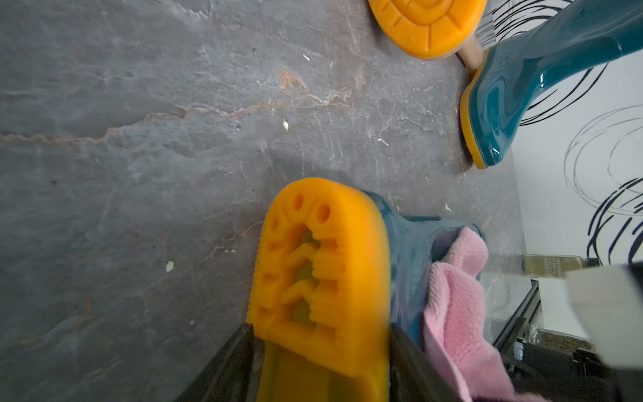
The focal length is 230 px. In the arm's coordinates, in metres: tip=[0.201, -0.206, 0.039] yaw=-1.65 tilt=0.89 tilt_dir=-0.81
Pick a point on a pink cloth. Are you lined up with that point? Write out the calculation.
Pink cloth: pixel (467, 362)
Going straight down, the gripper lands at: (319, 330)
Error right in the image: about 0.118 m
Error up in the image: about -0.043 m
Image right, in the arm's axes = (cos(yaw), sin(yaw)) = (cos(-1.65), sin(-1.65)) = (-0.079, -0.997)
Image up, in the arm's axes = (-sin(yaw), cos(yaw)) = (0.997, -0.079)
Move = error right * image right + error up * image up = 0.118 * (-0.079, -0.997) + (-0.043) * (0.997, -0.079) = (-0.052, -0.114) m
Target = tip + move = (0.201, -0.206) + (-0.052, -0.114) = (0.149, -0.320) m
Distance to move = sqrt((-0.052)^2 + (-0.114)^2) = 0.125 m
Lined up (within 0.02 m)? 0.125 >= 0.02, so no
